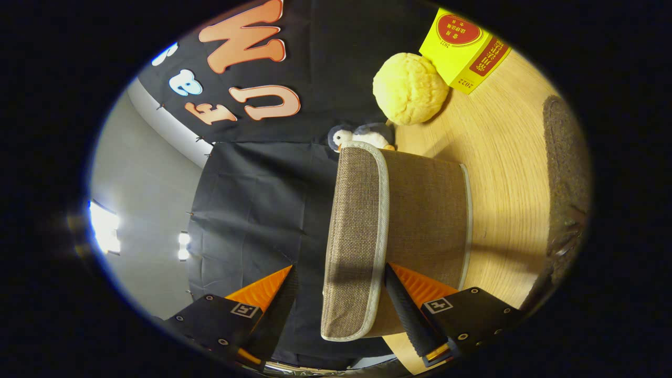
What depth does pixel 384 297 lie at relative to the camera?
138 millimetres

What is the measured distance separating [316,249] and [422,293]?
0.84 m

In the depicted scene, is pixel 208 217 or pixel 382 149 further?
pixel 208 217

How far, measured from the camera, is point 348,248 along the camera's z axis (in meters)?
0.14

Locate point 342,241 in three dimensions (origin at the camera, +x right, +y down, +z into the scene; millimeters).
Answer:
(1, 46, 148)

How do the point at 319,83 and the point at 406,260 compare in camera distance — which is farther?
the point at 319,83

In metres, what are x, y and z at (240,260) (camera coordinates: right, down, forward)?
(-0.575, 0.419, 0.794)

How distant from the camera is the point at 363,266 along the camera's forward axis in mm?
139

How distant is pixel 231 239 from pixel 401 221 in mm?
1011

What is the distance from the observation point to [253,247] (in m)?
0.83

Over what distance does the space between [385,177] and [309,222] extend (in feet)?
2.65

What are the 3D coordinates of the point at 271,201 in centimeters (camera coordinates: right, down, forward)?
(-41.3, 3.7, 95.7)

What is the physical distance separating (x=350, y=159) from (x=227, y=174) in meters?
1.18

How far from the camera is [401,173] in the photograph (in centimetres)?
17.8

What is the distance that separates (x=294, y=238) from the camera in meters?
0.88

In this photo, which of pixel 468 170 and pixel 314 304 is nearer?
pixel 468 170

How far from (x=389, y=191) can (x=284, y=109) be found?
29.94 inches

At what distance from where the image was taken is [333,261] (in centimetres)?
14.3

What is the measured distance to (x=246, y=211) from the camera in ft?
3.02

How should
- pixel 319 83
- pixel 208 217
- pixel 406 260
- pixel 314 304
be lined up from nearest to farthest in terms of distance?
1. pixel 406 260
2. pixel 319 83
3. pixel 314 304
4. pixel 208 217

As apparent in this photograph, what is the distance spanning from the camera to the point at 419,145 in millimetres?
341

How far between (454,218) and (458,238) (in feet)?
0.09

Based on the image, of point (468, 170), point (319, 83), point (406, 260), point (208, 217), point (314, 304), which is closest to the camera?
point (406, 260)
